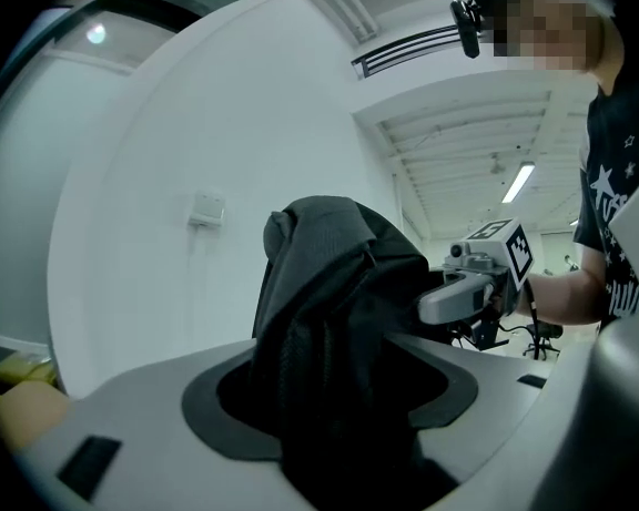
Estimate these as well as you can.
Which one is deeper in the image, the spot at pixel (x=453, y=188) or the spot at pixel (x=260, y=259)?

spot at pixel (x=453, y=188)

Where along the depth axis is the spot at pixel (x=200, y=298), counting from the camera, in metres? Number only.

0.38

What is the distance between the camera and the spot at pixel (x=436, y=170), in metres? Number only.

2.06

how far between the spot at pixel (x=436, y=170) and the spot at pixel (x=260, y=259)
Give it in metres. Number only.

2.83

